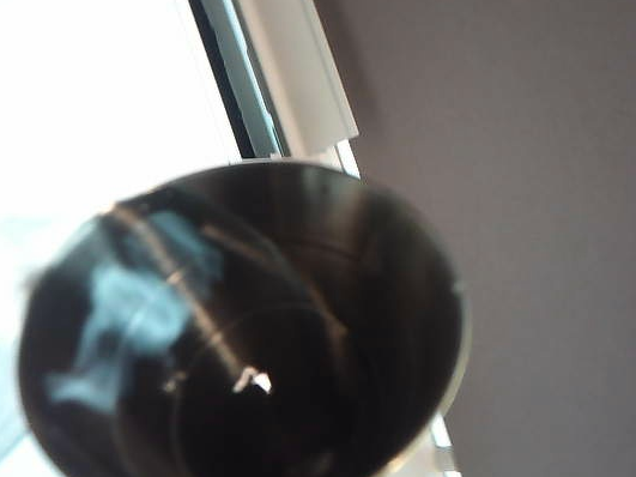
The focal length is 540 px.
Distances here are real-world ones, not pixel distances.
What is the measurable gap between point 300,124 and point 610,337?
0.317 m

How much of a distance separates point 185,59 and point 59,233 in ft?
0.597

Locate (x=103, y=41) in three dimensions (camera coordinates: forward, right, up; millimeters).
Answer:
(367, -142, 131)

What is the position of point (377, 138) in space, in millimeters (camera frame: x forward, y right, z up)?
(501, 56, 93)

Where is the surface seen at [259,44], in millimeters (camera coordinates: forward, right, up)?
(507, -55, 180)

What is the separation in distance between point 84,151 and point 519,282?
335 millimetres

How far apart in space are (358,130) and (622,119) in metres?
0.225

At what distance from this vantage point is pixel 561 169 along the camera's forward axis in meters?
0.406

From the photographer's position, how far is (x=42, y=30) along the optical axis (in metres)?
0.335

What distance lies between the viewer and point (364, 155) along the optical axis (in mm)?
514

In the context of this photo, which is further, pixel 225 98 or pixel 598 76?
pixel 225 98

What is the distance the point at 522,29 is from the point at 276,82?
0.221 meters

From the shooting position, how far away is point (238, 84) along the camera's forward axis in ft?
1.519

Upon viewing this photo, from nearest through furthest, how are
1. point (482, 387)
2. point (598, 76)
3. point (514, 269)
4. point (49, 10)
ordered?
point (49, 10)
point (598, 76)
point (514, 269)
point (482, 387)

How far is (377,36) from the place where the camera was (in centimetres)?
48.1

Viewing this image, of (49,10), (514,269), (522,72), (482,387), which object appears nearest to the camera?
(49,10)

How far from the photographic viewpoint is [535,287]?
0.435m

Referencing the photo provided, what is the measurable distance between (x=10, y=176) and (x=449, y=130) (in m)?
0.322

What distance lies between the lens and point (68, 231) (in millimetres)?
311

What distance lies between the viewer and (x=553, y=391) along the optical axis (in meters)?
0.441

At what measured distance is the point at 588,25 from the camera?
378 millimetres

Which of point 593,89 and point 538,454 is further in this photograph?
point 538,454
